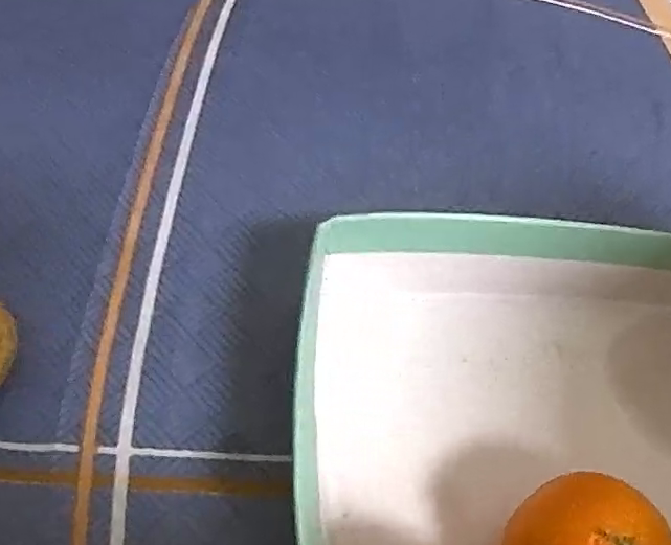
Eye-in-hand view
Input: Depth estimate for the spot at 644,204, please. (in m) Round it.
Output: 0.20
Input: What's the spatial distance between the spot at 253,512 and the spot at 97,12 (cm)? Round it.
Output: 21
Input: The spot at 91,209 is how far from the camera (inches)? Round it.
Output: 7
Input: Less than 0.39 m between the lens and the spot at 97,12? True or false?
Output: true
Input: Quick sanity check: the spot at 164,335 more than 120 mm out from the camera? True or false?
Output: true
